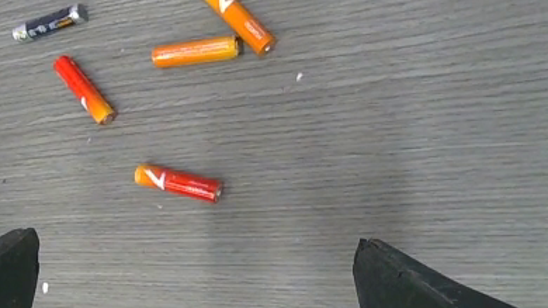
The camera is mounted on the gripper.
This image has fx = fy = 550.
Lateral offset direction of the dark battery at (72, 14) relative to the TCP: left or right? Left.
Please check if the fingers are aligned to the orange-red battery at (66, 68) within 50 mm. No.
Project the fingertip-to-orange-red battery at (66, 68) vector onto the approach axis: how long is it, in millimetres? 142 mm.
